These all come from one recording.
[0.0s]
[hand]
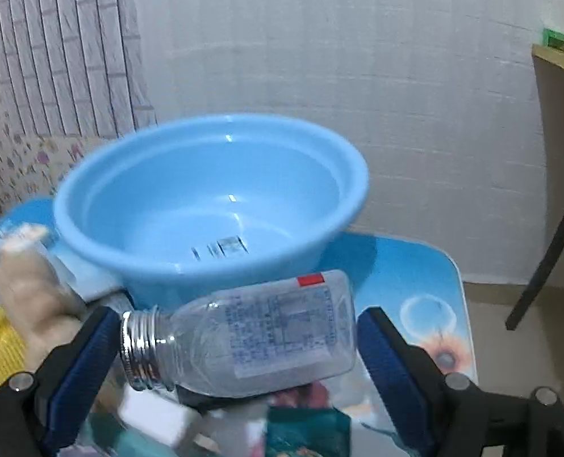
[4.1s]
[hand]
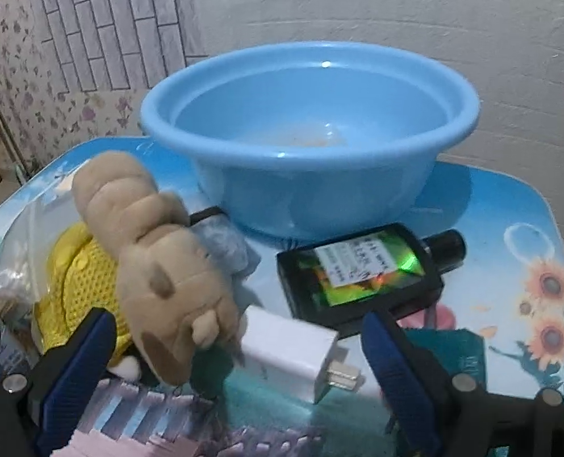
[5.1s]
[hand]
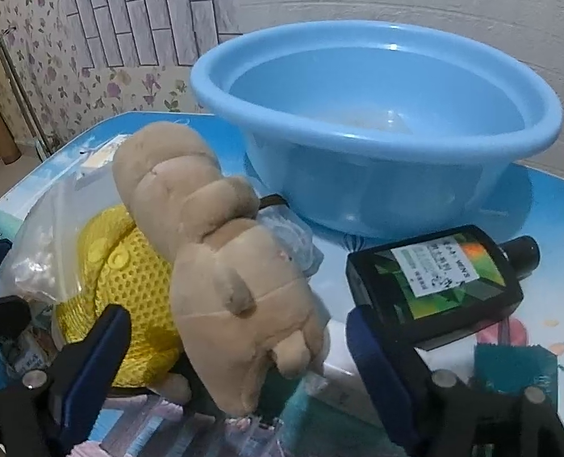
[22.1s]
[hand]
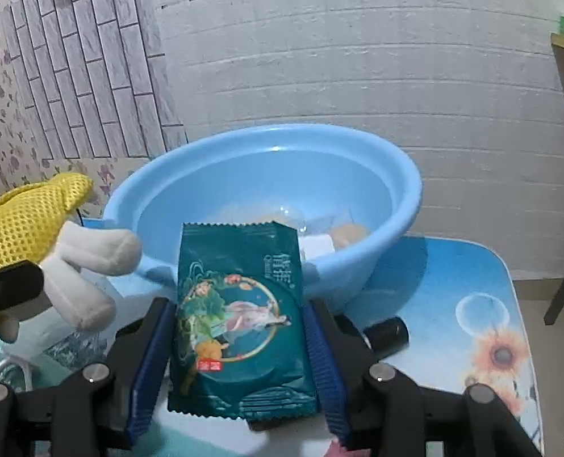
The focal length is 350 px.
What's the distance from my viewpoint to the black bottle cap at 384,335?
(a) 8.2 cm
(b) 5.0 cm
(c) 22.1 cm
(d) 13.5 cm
(c) 22.1 cm
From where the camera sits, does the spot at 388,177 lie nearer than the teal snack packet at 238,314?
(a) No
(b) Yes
(a) No
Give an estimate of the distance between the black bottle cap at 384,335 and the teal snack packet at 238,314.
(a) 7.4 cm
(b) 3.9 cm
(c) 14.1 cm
(c) 14.1 cm
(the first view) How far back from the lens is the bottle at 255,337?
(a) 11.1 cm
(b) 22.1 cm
(a) 11.1 cm
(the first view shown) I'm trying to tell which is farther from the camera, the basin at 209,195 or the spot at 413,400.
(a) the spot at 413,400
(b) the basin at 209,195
(b) the basin at 209,195
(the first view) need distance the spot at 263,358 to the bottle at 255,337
0.8 cm
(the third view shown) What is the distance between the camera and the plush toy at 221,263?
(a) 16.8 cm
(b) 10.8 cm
(b) 10.8 cm
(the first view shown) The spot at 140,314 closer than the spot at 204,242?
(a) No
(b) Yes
(b) Yes
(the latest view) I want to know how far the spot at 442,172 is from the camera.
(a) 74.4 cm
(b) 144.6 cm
(a) 74.4 cm
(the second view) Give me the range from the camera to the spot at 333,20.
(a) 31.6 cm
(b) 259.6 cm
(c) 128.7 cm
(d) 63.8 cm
(d) 63.8 cm
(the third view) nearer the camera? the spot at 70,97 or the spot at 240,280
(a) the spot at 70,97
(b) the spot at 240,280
(b) the spot at 240,280
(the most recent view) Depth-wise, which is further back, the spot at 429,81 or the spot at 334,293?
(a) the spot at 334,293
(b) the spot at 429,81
(b) the spot at 429,81
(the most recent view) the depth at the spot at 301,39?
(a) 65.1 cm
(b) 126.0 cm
(a) 65.1 cm
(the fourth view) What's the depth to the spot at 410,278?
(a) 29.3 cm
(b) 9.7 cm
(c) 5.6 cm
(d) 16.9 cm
(a) 29.3 cm
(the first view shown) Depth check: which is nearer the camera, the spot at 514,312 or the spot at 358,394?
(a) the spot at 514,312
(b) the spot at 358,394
(b) the spot at 358,394
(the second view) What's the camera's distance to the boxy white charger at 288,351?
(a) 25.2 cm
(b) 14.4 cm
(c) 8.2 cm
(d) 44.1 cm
(b) 14.4 cm
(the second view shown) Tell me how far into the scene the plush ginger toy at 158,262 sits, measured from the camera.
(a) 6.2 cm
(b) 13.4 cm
(b) 13.4 cm
